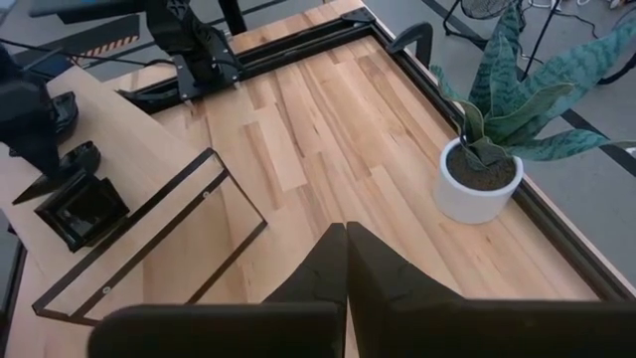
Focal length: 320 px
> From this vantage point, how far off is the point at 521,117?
302 millimeters
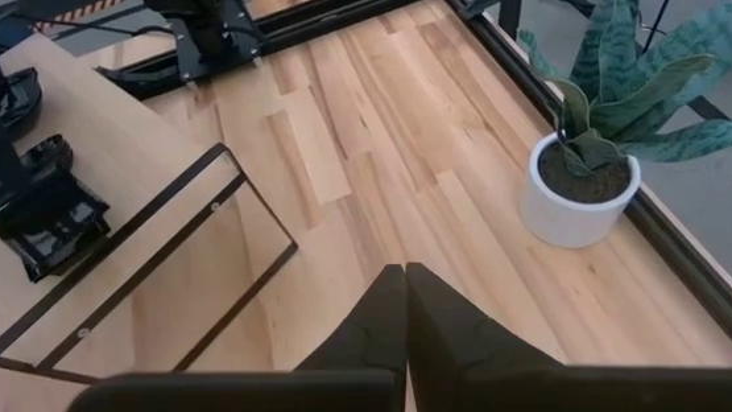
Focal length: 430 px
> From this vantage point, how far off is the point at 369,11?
677 millimeters
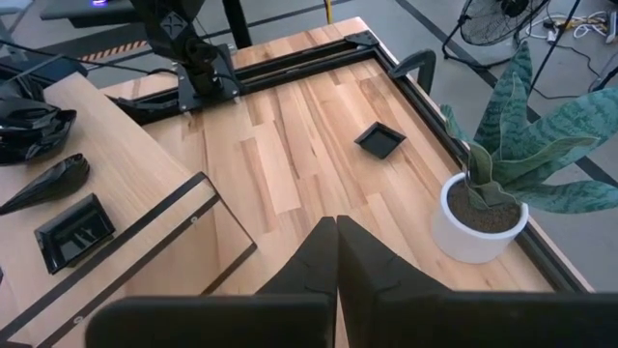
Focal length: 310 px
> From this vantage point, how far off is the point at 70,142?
407 millimeters
